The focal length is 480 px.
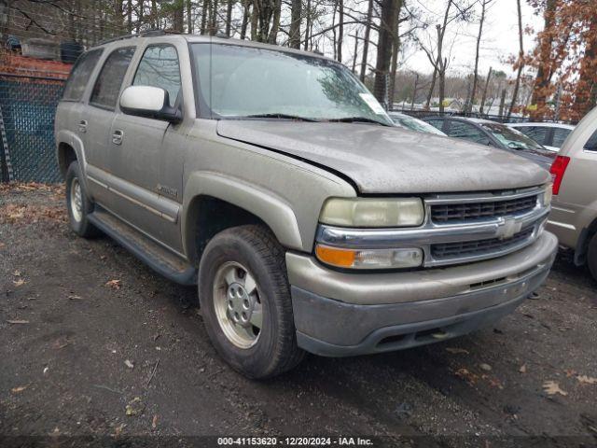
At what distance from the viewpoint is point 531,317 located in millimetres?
3924

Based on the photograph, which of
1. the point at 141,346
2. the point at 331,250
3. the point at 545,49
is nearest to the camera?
the point at 331,250

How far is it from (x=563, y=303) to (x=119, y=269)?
159 inches

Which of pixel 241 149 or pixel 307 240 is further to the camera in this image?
pixel 241 149

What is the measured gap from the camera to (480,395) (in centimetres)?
277

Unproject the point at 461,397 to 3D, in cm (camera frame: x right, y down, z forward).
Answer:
(93, 98, 274)

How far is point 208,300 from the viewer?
2934 millimetres

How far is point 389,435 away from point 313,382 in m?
0.57

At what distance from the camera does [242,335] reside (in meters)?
2.83

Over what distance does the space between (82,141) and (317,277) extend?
3425 millimetres

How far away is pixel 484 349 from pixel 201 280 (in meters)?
1.99

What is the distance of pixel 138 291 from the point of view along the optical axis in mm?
3969

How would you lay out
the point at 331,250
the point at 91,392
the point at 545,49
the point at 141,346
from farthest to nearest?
the point at 545,49
the point at 141,346
the point at 91,392
the point at 331,250

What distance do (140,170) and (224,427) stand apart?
6.59ft

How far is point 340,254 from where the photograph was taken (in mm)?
2107

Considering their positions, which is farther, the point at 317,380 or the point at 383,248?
the point at 317,380

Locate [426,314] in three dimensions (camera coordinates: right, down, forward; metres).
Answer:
(0.58, 0.41, 2.19)

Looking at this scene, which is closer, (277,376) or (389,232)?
(389,232)

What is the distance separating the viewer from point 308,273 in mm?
2164

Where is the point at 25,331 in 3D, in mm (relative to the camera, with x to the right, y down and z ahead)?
(-1826, 721, 3219)

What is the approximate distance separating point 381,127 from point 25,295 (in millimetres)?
3047

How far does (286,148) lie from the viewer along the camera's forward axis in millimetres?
2469

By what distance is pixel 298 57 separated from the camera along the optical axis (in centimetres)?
388
